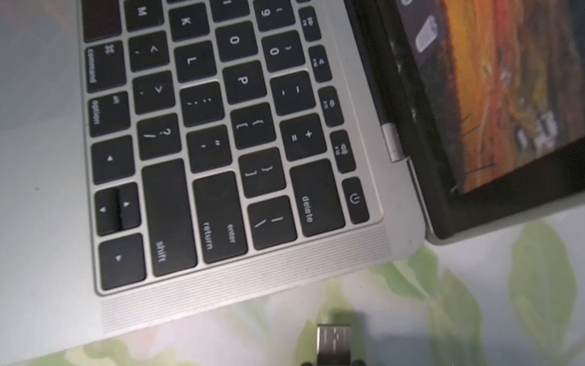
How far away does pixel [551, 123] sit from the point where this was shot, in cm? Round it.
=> It's 6 centimeters away.
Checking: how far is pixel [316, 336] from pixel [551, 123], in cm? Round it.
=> It comes to 9 centimeters.
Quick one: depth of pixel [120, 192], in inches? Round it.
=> About 5 inches from the camera.
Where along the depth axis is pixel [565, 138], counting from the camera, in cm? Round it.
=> Estimated at 6 centimeters.
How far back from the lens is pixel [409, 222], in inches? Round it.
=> Depth: 4 inches.
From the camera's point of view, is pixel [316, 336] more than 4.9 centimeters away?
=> yes
